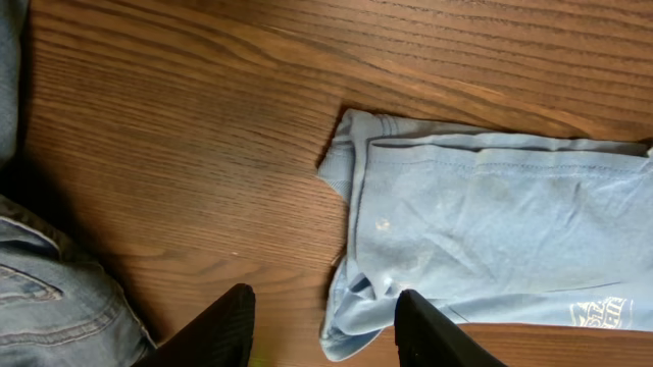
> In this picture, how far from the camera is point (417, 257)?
Roughly 24.6 cm from the viewpoint.
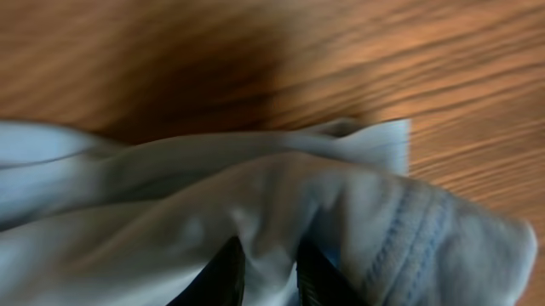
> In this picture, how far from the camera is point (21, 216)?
Roughly 12.2 cm from the viewpoint.
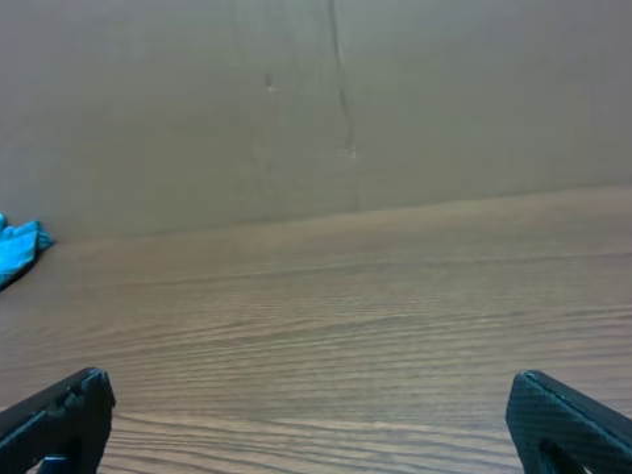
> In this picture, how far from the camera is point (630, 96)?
Roughly 51.2 cm from the viewpoint.
